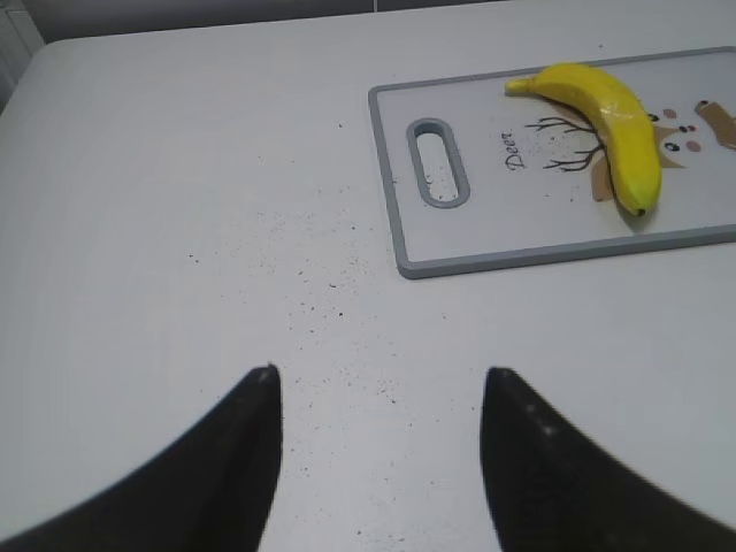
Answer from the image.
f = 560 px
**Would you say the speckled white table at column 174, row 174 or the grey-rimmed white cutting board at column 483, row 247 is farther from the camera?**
The speckled white table

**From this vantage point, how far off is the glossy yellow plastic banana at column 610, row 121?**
About 45.3 cm

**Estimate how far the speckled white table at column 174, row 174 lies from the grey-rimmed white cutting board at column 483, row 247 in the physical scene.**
About 27.2 cm

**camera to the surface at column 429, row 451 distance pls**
About 33.0 cm

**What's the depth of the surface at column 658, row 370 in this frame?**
About 35.5 cm

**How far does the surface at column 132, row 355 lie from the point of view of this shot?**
About 38.0 cm

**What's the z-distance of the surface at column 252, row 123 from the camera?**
About 52.8 cm

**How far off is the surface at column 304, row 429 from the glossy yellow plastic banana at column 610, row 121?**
About 33.3 cm

